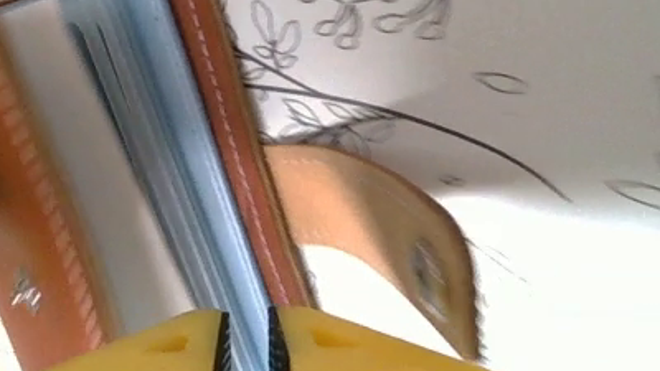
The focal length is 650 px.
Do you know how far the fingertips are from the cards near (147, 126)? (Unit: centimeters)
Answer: approx 4.4 centimeters
